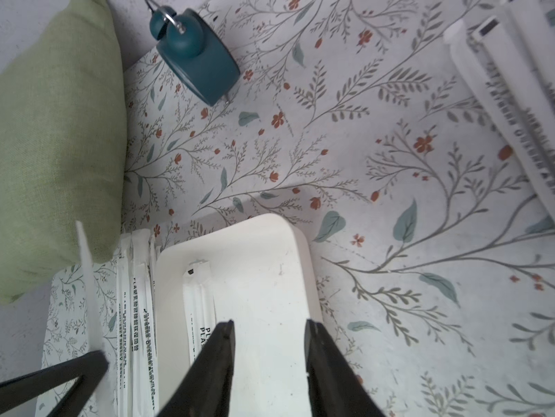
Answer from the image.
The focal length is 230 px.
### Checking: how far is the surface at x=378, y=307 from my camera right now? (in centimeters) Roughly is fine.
19cm

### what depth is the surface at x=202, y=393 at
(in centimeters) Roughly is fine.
6cm

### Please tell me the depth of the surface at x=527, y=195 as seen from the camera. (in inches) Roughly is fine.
6in

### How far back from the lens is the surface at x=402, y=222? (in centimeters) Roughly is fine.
19cm

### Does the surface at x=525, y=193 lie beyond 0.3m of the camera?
no

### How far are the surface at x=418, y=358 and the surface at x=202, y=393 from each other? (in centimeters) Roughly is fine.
17cm

